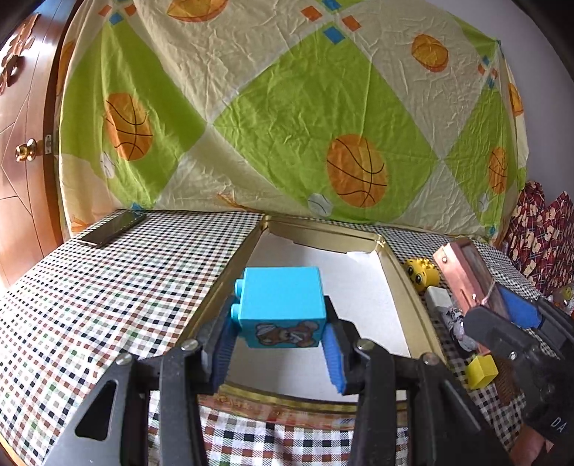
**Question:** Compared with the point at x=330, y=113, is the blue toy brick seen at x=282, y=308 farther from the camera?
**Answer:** no

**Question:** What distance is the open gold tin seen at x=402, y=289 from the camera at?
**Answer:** about 237 millimeters

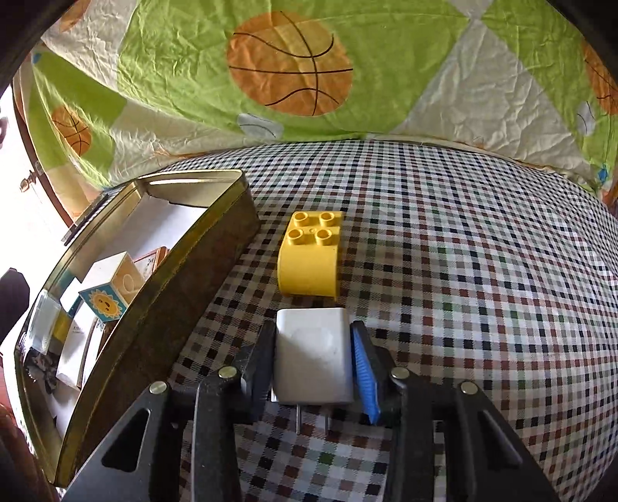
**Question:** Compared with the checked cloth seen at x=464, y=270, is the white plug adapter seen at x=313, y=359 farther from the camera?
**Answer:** no

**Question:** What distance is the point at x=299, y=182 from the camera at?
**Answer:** about 244 millimeters

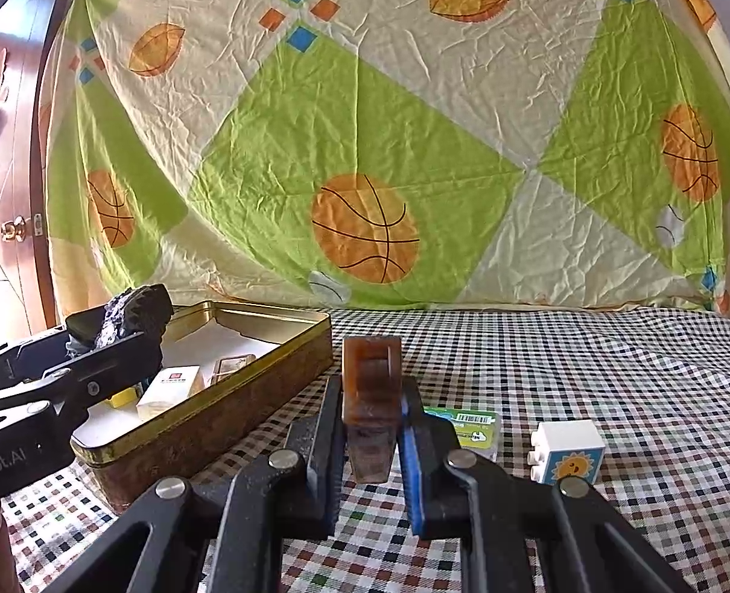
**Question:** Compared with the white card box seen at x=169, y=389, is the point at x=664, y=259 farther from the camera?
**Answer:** yes

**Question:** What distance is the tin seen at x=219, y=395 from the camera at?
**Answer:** about 236 millimeters

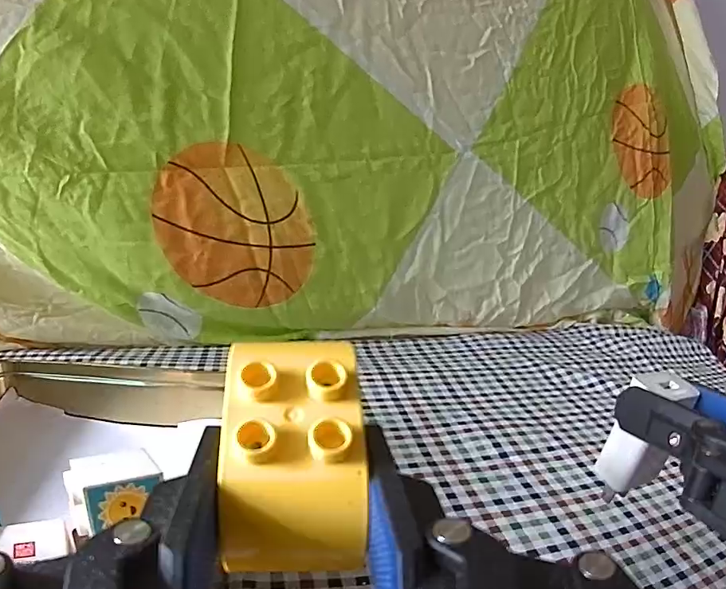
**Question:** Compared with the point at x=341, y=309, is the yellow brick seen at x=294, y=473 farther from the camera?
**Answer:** no

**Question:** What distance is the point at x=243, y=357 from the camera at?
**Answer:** about 114 millimeters

